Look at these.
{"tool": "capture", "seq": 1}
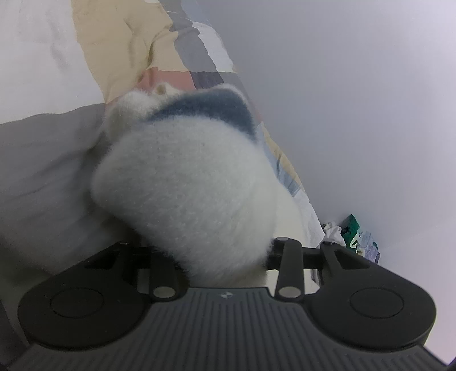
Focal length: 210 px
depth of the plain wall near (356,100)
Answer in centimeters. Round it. 96 cm.
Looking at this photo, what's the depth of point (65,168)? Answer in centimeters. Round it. 13 cm.
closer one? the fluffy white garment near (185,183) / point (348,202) The fluffy white garment near (185,183).
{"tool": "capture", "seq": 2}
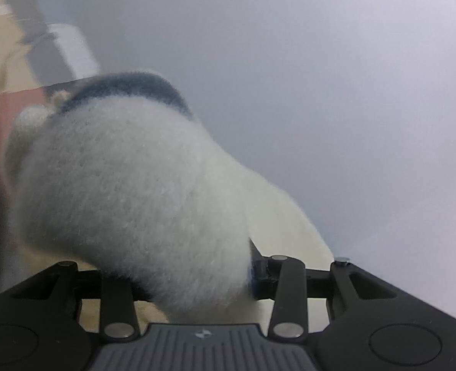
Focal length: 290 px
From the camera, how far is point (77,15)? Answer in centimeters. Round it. 105 cm.
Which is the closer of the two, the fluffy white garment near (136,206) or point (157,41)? The fluffy white garment near (136,206).
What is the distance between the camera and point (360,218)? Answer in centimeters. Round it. 161 cm.
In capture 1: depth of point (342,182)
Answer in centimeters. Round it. 120 cm.
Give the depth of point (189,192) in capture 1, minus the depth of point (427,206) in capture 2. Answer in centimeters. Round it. -153 cm.
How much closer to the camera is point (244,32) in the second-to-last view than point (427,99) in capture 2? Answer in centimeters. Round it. 37 cm.
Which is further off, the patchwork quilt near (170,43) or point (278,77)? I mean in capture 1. Point (278,77).
